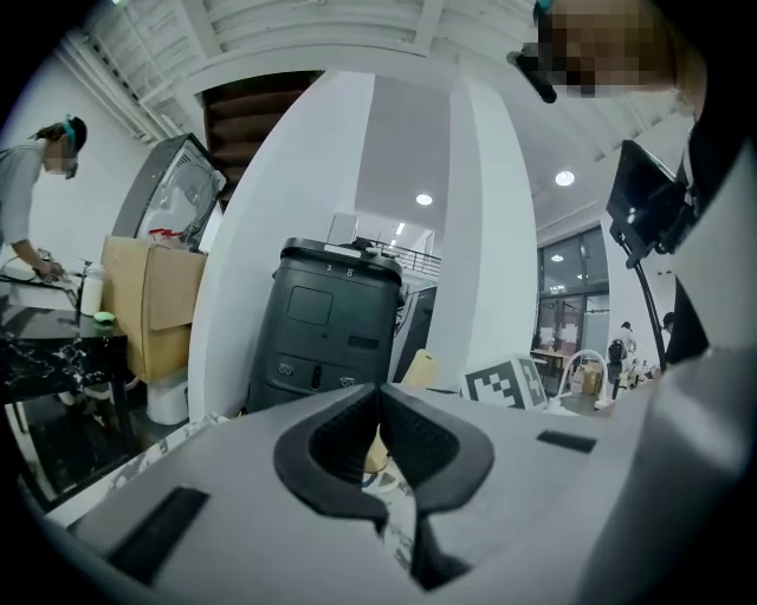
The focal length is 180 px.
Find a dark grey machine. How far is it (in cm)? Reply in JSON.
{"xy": [325, 325], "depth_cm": 62.1}
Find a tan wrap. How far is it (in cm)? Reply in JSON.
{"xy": [421, 368], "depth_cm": 27.4}
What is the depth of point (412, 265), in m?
6.444
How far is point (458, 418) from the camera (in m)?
0.063
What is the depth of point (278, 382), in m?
0.579
